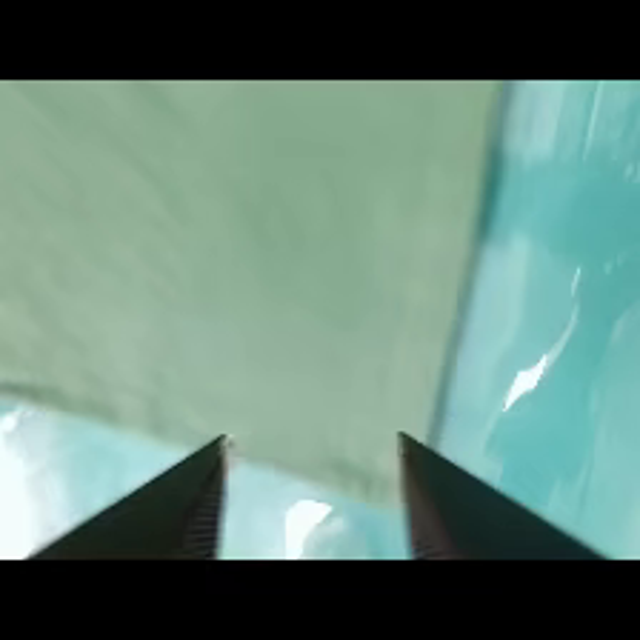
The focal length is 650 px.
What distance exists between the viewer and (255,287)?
1.010ft

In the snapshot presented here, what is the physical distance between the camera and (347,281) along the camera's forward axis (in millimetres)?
290

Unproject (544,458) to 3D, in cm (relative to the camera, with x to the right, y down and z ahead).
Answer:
(11.8, 4.6, 29.1)

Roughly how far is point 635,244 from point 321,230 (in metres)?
0.12

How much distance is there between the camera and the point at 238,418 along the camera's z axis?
1.125 ft

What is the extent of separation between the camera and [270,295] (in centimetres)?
30.7

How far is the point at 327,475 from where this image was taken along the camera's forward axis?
13.27 inches

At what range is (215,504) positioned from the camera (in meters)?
0.15

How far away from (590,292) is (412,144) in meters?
0.09

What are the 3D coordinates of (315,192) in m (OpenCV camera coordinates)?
(0.016, -0.069, 0.279)

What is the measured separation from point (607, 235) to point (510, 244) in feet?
0.11

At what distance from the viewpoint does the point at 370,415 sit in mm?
313

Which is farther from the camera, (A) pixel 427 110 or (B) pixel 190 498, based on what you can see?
(A) pixel 427 110

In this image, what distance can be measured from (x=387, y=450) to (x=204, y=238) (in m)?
0.13

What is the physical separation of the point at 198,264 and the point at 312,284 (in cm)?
5.8

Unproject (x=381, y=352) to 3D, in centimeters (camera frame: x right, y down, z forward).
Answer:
(4.7, -0.1, 29.8)

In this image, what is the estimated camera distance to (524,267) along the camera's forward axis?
26.0 centimetres

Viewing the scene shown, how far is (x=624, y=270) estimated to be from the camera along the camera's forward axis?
0.25 m

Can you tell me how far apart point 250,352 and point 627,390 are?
0.17m

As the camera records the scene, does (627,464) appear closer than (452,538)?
No
